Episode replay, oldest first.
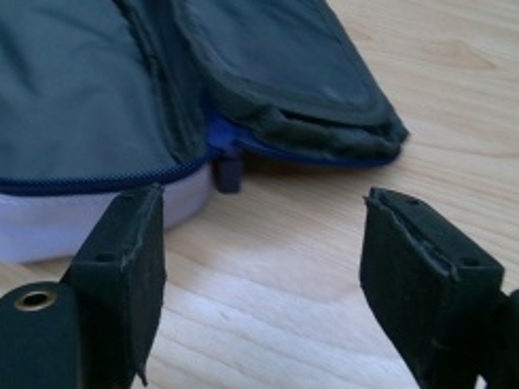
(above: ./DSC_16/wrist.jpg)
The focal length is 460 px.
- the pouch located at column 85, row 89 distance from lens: 8.4 inches
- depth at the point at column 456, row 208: 7.8 inches
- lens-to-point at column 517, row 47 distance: 10.6 inches
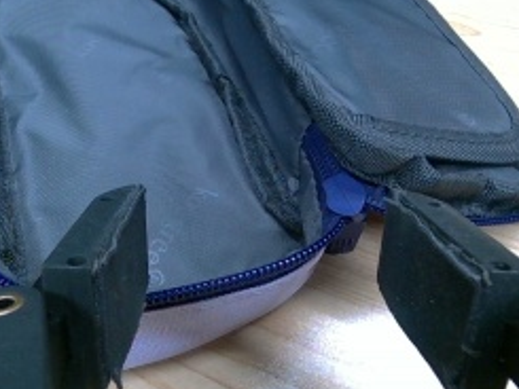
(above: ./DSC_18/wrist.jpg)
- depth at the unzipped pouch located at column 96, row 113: 7.0 inches
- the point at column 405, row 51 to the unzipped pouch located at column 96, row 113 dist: 4.6 inches
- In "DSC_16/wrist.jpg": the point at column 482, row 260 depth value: 2.9 inches
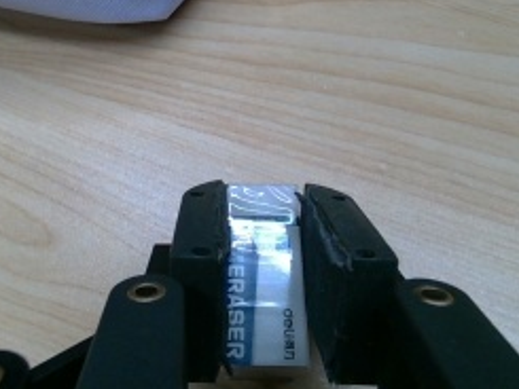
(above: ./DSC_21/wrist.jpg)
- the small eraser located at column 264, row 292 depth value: 3.4 inches
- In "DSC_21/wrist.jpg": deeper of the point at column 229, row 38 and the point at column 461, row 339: the point at column 229, row 38
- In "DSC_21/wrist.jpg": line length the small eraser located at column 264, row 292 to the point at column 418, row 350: 1.2 inches
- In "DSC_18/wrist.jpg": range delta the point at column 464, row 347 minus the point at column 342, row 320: -2.7 inches
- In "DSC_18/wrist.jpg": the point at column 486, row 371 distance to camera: 3.0 inches
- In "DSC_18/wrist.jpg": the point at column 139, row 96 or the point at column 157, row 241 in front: the point at column 157, row 241
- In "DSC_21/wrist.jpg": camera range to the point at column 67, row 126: 5.3 inches
